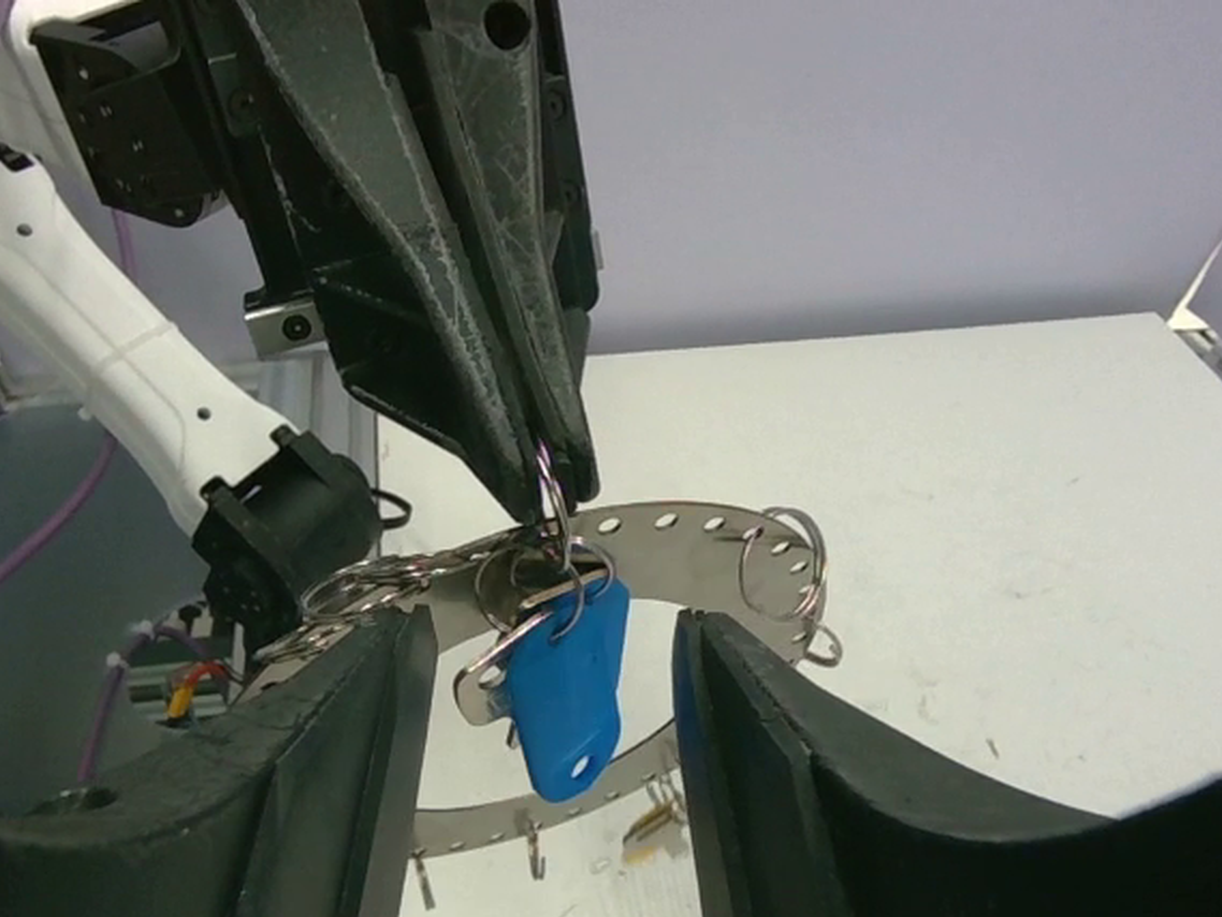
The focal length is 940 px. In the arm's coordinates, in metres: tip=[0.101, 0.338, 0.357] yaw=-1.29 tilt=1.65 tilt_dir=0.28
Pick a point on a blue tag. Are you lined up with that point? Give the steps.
Blue tag: at (559, 671)
Spot straight below the gripper: (550, 628)
Error right in the image: about 0.001 m
Error up in the image: about -0.003 m
Image right, in the arm's axes = (cos(yaw), sin(yaw)) = (cos(-1.29), sin(-1.29)) = (0.277, -0.961)
Image up, in the arm's axes = (-sin(yaw), cos(yaw)) = (0.961, 0.277)
Move = error right * image right + error up * image up = 0.001 * (0.277, -0.961) + (-0.003) * (0.961, 0.277) = (-0.003, -0.002) m
Target = tip + move = (0.101, 0.338) + (-0.003, -0.002) = (0.098, 0.336) m
Length of the move = sqrt((-0.003)^2 + (-0.002)^2) = 0.004 m
Lined up (within 0.02 m)? 0.004 < 0.02, so yes
